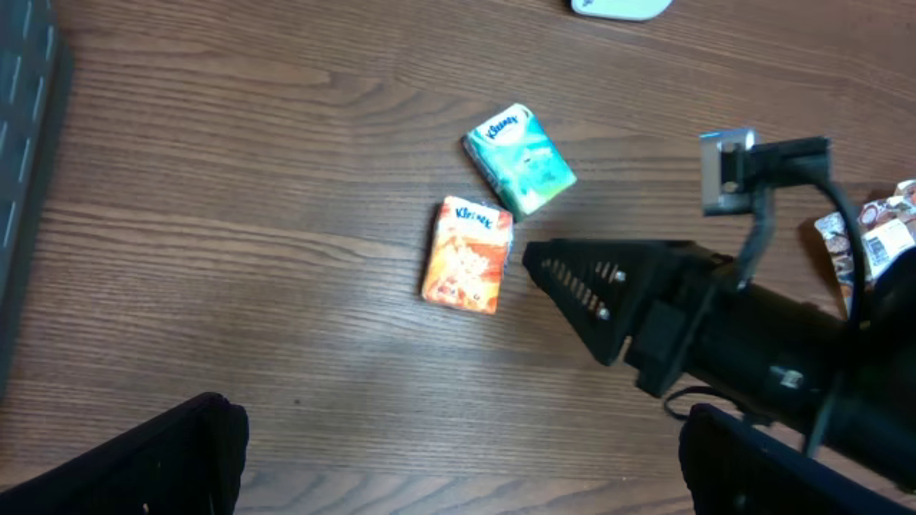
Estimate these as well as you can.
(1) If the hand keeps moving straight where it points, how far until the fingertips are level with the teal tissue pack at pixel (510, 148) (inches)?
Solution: 10.5 inches
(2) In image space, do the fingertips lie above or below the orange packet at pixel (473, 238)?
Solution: below
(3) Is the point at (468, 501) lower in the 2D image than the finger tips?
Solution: yes
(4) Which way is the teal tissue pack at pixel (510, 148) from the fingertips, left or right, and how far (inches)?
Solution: 1.4 inches right
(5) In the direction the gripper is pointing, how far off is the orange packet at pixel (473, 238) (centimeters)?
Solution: 22.3 centimeters
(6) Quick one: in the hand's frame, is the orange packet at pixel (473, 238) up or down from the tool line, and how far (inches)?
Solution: 2.2 inches down
